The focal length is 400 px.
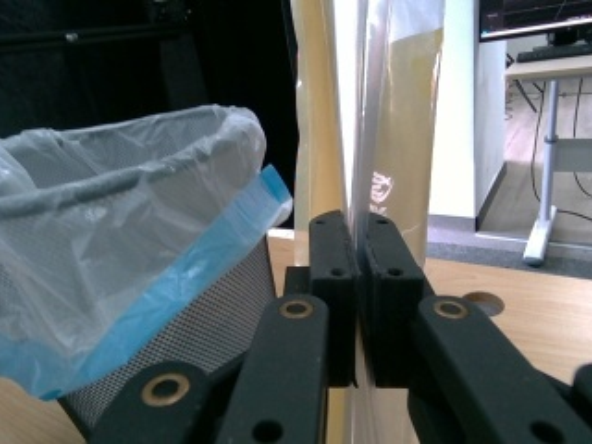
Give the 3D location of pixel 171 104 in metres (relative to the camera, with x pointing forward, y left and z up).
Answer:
(1.492, 0.457, 0.431)

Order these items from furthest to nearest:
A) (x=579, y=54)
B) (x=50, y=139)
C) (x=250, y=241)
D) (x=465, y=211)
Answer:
(x=465, y=211), (x=579, y=54), (x=50, y=139), (x=250, y=241)

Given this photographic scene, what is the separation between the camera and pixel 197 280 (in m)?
0.217

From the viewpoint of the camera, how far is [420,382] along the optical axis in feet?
0.245

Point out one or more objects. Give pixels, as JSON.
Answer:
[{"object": "packet", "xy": [367, 102]}]

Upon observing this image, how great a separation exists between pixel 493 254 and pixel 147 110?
4.803 feet

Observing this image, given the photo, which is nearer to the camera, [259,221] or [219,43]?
[259,221]

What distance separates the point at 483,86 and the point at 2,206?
1.862 m

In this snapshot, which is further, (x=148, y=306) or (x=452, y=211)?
(x=452, y=211)

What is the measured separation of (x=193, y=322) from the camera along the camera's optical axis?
275 mm

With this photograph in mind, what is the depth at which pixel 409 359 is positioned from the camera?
7.9 centimetres

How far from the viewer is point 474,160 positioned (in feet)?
5.582

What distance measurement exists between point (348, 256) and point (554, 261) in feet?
5.721

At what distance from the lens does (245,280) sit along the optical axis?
0.304 m

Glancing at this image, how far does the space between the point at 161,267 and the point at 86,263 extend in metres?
0.036

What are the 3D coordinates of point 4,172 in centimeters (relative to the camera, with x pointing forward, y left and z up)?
(32.2, 22.8, 3.8)

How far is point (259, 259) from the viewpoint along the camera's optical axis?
320 mm

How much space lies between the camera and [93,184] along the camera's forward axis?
0.667ft
